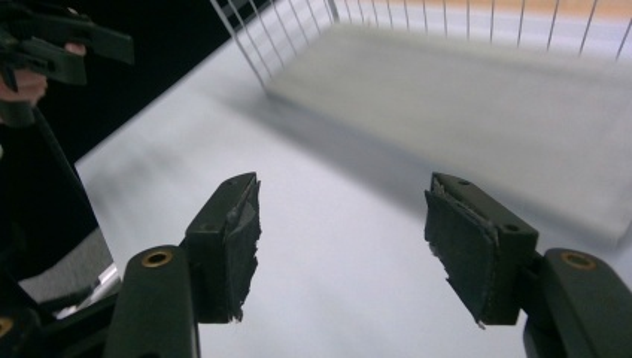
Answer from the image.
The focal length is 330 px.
Tell me: the spot at pixel (x=351, y=139) or the spot at pixel (x=565, y=93), which is nearer the camera? the spot at pixel (x=565, y=93)
Estimate the true distance between the spot at pixel (x=35, y=29) and the spot at pixel (x=185, y=126). [mm] around 208 mm
As seen in the photo, which lies farther from the camera: the spot at pixel (x=362, y=76) or the spot at pixel (x=474, y=267)? the spot at pixel (x=362, y=76)
Give me the range from the camera to the spot at pixel (x=449, y=217). [mm] around 87 mm
How far is the spot at pixel (x=474, y=267) away from the spot at pixel (x=565, y=93) in mm? around 262 mm
how far between the spot at pixel (x=362, y=76) and the spot at pixel (x=449, y=217)
[mm] around 311 mm
700 mm: is the spot at pixel (x=35, y=29) farther than that from the camera? (yes/no) no
Can you tell how far the spot at pixel (x=185, y=126) is from the camera in mm? around 474 mm
